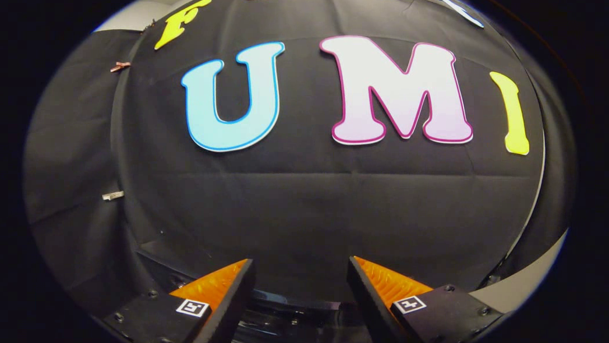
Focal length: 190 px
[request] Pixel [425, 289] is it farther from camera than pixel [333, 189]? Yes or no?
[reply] No
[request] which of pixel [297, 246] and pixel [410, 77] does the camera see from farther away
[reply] I'd go with pixel [297, 246].
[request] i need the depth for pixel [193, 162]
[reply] About 47.9 centimetres.
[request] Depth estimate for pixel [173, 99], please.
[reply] Pixel [173, 99] sits about 45.3 centimetres away.
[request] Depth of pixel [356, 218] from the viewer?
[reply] Maybe 41.9 centimetres.
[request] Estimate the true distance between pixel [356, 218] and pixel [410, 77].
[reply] Roughly 39.6 centimetres.
